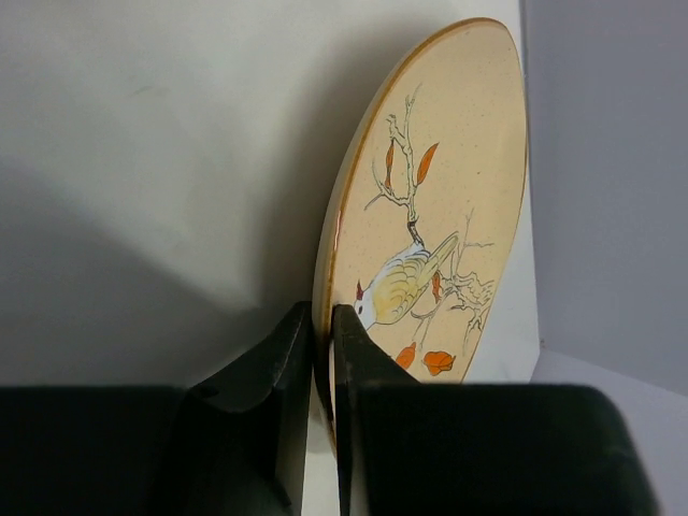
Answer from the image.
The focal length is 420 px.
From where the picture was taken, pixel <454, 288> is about 24.2 centimetres away.
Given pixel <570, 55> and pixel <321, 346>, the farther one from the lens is pixel <570, 55>.
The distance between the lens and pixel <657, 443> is 66.1 centimetres.
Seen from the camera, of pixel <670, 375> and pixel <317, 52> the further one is pixel <670, 375>.
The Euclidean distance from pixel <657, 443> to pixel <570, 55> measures 65.9 centimetres.
